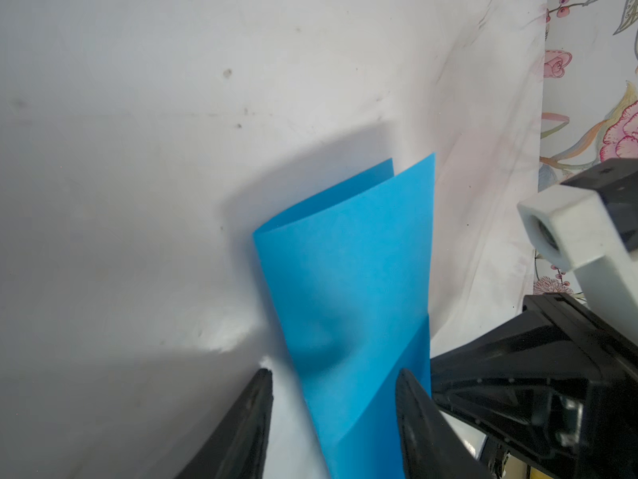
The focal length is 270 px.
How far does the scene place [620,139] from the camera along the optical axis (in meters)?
0.45

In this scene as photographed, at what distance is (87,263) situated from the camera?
0.209ft

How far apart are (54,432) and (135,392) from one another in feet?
0.05

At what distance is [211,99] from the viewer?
0.08 m

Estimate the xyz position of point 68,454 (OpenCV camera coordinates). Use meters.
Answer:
(-0.057, 0.046, 0.066)

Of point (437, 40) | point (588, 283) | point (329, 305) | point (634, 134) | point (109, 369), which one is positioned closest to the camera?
point (109, 369)

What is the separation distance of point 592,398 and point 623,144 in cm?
58.1

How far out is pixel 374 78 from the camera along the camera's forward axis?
0.12 metres

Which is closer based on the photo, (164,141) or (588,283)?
(164,141)

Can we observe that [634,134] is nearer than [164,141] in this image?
No

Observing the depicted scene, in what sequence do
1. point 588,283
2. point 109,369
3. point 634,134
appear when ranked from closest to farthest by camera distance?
point 109,369, point 588,283, point 634,134

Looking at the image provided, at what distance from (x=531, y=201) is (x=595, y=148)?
0.56 metres

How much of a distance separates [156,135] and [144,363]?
0.06 meters

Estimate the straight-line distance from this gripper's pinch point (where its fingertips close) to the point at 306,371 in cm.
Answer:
1.4

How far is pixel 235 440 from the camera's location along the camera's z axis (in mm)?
67

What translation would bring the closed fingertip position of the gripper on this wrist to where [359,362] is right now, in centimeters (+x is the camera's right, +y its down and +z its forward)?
(1.4, 0.4, 2.8)

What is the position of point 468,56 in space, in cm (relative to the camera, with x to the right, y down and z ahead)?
(12.1, -13.8, 20.6)

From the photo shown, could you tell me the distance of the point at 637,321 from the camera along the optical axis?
4.41 inches

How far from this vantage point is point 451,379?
14.8 centimetres

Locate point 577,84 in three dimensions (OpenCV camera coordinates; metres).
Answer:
(0.484, -0.270, 0.467)

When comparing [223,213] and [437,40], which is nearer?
[223,213]

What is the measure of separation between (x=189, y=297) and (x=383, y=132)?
0.11 metres

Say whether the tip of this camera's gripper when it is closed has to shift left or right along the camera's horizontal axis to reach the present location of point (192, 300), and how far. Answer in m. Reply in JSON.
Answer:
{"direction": "left", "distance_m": 0.041}

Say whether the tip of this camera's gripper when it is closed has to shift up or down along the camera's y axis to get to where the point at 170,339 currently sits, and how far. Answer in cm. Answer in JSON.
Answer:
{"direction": "up", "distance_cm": 2.3}

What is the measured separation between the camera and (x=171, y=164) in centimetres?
7.2

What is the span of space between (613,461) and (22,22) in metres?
0.25

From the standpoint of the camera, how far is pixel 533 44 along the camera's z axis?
373 mm
